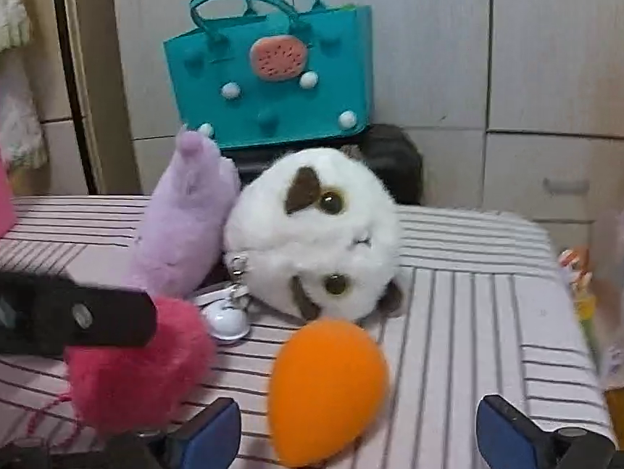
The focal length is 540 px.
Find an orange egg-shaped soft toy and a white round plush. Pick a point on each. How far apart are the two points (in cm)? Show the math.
Orange egg-shaped soft toy: pixel (325, 388), depth ≈ 16.5 cm
White round plush: pixel (314, 235), depth ≈ 20.2 cm
Gap in the image plane ≈ 5.1 cm
Depth gap = 20.2 - 16.5 = 3.7 cm
Distance = sqrt(gap in the image plane^2 + depth gap^2) = sqrt(5.1^2 + 3.7^2) = 6.3 cm
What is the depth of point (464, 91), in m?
0.942
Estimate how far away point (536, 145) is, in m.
0.988
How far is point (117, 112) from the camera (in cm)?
117.8
